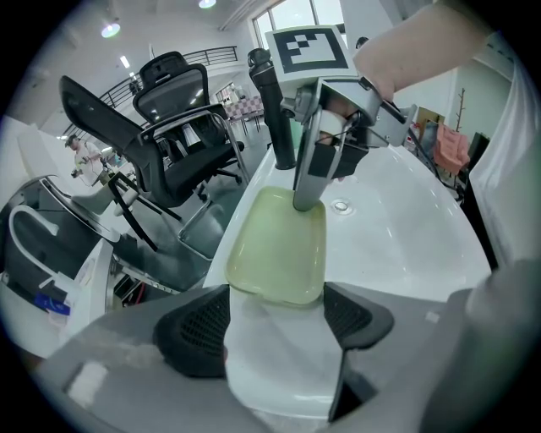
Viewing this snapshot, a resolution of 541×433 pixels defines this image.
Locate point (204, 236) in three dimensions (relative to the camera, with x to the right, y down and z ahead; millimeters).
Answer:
(-468, 115, 797)

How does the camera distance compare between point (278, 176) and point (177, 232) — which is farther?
point (177, 232)

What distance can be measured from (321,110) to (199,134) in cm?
101.0

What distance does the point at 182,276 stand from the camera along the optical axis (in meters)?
0.633

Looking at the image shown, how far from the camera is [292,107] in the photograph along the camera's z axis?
110 mm

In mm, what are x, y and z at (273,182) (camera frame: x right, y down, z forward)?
(-1, -65, 219)

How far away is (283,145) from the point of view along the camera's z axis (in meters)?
0.205

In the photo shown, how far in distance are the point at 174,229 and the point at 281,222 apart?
1.197m

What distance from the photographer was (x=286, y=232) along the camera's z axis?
0.436 ft

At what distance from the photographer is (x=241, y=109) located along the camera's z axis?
65.33 inches

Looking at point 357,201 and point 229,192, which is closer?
point 357,201

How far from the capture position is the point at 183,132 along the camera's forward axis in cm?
66.0

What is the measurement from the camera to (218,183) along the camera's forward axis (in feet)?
4.168

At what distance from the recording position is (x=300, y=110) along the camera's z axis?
10.1cm

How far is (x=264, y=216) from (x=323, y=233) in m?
0.067

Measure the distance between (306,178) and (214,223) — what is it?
885 mm

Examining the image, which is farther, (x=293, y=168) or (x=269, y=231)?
(x=293, y=168)
